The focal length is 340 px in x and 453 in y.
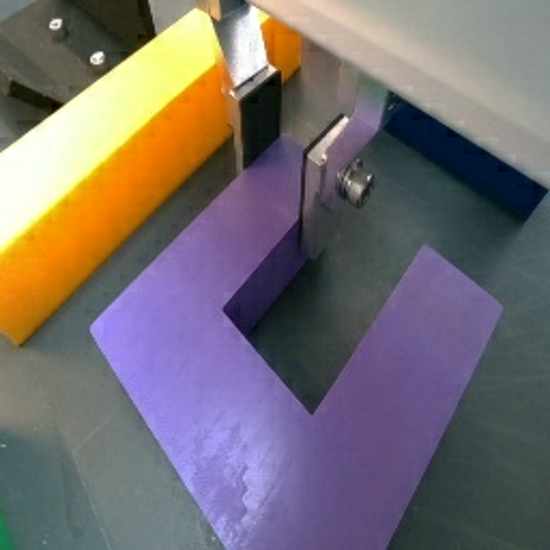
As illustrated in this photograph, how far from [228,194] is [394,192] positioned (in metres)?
0.088

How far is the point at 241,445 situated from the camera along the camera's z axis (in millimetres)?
104

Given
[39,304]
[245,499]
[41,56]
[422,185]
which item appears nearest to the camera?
[245,499]

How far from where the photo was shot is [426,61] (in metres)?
0.063

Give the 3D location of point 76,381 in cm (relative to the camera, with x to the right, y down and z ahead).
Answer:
(-8.0, 3.3, 13.8)

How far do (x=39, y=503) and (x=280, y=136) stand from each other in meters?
0.149

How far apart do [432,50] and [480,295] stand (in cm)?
8.6

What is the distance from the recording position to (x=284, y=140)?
0.528 feet

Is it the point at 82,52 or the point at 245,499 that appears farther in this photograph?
the point at 82,52

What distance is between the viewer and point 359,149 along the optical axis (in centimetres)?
12.1

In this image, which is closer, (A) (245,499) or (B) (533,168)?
(B) (533,168)

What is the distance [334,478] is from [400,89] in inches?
3.17

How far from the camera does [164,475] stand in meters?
0.123

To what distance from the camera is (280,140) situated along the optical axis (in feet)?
0.528

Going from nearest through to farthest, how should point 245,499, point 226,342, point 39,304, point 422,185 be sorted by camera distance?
1. point 245,499
2. point 226,342
3. point 39,304
4. point 422,185

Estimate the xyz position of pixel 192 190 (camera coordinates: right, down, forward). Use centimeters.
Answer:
(-4.1, -3.4, 17.9)

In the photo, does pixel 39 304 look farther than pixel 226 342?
Yes

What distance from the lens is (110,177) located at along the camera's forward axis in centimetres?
14.5

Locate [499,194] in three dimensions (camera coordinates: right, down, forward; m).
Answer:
(0.116, -0.030, 0.167)

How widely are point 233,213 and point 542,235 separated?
15.0cm

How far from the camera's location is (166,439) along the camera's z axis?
0.345 feet

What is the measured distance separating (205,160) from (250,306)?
3.11 inches

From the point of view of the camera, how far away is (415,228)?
0.165m
